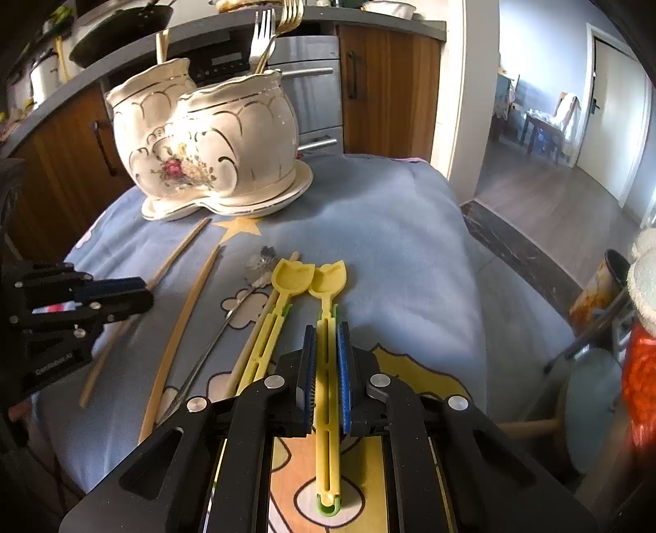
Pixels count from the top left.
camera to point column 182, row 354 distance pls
13 cm.
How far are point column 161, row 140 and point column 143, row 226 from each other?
11 cm.
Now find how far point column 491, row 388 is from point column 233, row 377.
69 cm.
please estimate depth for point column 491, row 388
53 cm.
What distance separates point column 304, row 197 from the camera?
22 cm.
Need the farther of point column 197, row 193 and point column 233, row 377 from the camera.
Point column 197, row 193.
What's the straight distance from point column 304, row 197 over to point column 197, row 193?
10 cm.
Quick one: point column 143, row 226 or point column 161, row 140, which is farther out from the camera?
Point column 143, row 226.
